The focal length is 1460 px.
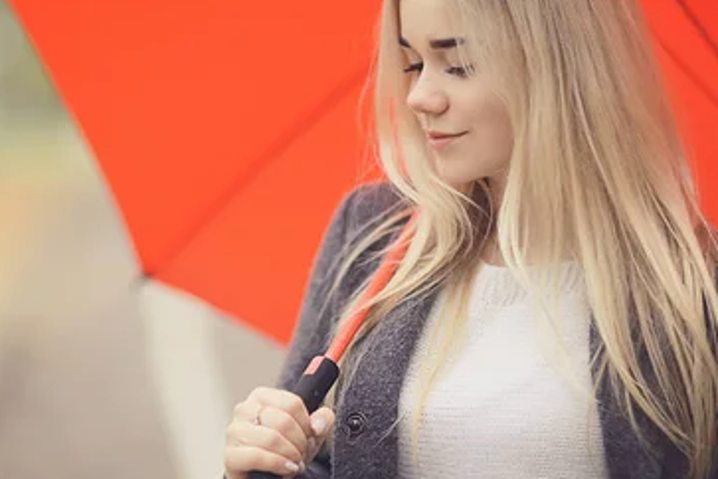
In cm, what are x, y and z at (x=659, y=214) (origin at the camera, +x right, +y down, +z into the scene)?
(52, -4, 252)

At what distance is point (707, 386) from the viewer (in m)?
2.36

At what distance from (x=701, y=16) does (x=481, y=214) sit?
0.76m

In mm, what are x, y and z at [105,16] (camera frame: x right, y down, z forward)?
(-580, -510, 3324)

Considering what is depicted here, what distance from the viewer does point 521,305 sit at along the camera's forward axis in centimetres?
252

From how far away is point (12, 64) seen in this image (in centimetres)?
4493

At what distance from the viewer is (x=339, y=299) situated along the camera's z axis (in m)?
2.69

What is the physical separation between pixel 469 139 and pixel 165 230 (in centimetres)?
114

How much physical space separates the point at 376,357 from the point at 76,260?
14294 mm

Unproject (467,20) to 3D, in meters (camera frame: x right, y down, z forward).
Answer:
(0.18, -0.37, 2.45)

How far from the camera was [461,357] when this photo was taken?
2487mm

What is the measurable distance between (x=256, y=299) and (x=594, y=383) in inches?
46.9

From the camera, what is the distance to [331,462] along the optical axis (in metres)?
2.51

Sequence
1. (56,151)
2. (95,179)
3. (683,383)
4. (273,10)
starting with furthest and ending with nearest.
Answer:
(56,151)
(95,179)
(273,10)
(683,383)

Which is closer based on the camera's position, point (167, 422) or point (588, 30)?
point (588, 30)

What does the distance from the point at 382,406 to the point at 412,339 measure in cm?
14

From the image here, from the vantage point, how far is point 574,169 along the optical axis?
2.49m

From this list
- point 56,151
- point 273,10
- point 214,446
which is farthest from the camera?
point 56,151

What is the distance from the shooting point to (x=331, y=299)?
106 inches

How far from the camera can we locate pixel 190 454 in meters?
8.36

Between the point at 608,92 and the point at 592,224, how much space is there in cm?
23

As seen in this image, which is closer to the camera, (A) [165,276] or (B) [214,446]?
(A) [165,276]

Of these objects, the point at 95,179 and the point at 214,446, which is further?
the point at 95,179
